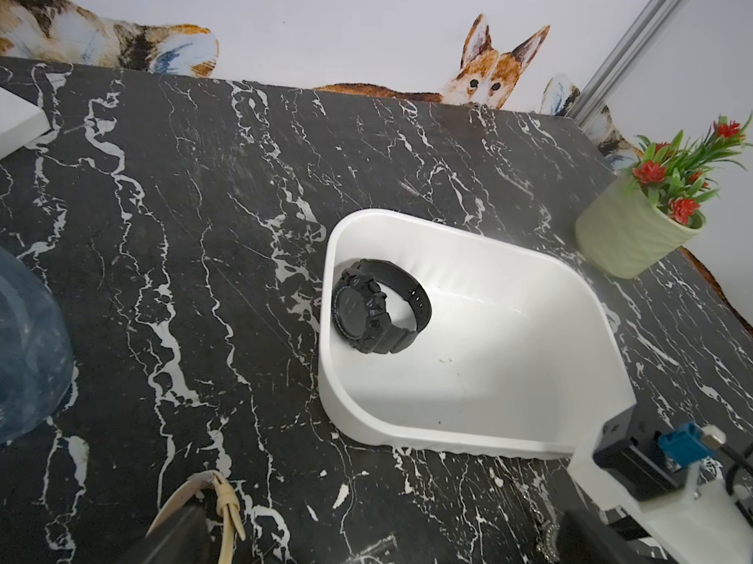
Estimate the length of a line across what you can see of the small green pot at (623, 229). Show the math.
Physical span ≈ 9.5 cm
Edges: (602, 193), (664, 256)
Span in pixels = √((664 − 602)² + (256 − 193)²) = 88 px
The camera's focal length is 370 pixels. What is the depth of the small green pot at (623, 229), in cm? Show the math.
Distance from the camera = focal length × physical span ÷ span in pixels = 370 × 9.5 ÷ 88 = 39.9 cm
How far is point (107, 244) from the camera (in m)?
0.265
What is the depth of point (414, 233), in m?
0.294
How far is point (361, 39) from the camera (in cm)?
45.3
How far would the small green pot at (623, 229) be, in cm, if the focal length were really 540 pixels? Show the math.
Distance from the camera = focal length × physical span ÷ span in pixels = 540 × 9.5 ÷ 88 = 58.3 cm
